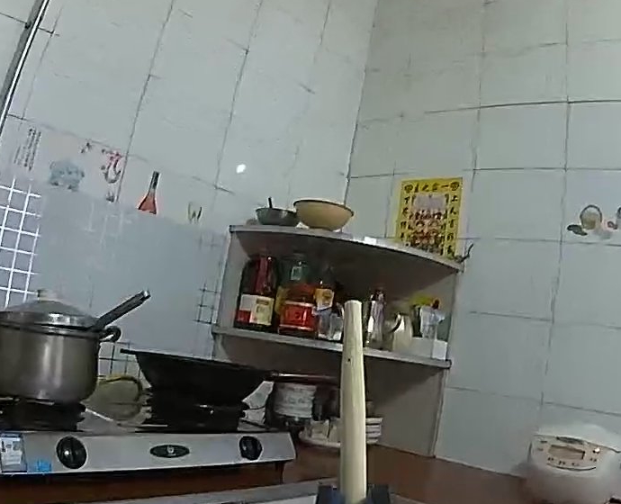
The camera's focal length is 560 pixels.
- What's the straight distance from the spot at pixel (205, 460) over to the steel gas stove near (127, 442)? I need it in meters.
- around 0.18 m
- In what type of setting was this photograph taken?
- It was taken in a kitchen with tiled walls.
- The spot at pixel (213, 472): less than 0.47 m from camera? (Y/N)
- N
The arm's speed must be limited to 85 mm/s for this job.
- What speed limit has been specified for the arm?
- 85 mm/s
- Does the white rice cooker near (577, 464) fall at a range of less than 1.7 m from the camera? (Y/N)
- Y
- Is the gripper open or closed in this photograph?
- Too little of the gripper is visible at the bottom edge to determine whether it is open or closed.
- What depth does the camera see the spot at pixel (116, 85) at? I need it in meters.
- around 1.43 m
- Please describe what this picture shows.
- The picture shows a lidded metal pot and a dark wok on a gas stove, a corner shelf holding bottles and bowls, a white rice cooker, and a pale wooden stick rising in the foreground against tiled walls.
